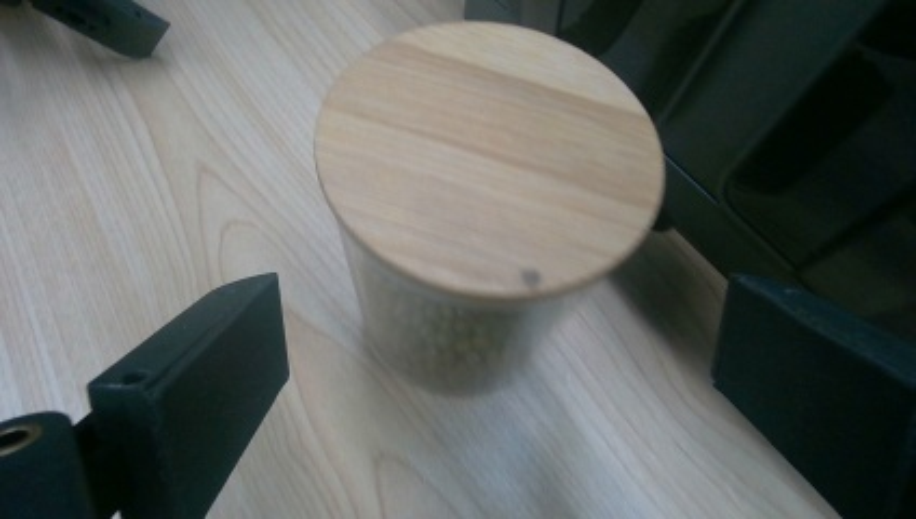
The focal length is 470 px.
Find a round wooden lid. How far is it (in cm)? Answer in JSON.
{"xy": [487, 150], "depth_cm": 9.3}
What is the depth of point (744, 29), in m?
0.119
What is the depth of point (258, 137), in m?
0.196
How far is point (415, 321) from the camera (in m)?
0.098
